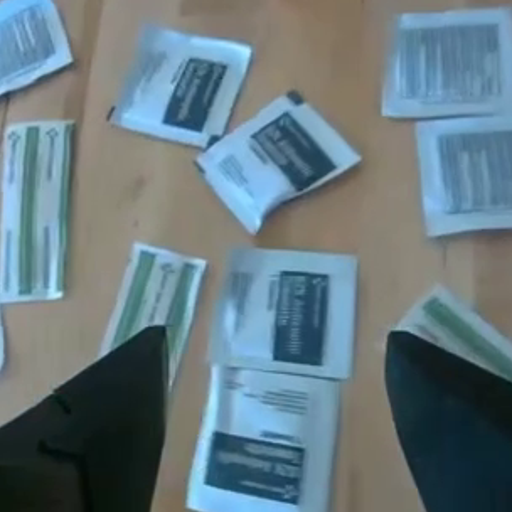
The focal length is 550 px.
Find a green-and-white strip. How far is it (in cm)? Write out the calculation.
Pixel: (36, 170)
Endpoints: (29, 300), (39, 122)
Apparent size = sqrt((39 - 29)^2 + (300 - 122)^2) = 178 px
Real size: about 8.8 cm
Depth = focal length * real size / apparent size = 550 * 8.8 / 178 = 27.2 cm
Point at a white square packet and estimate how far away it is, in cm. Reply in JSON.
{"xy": [496, 169], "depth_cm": 21.7}
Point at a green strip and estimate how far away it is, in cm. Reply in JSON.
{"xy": [145, 263], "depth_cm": 23.9}
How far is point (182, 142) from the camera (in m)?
0.250
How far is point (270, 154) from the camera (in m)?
0.237
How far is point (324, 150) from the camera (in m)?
0.233
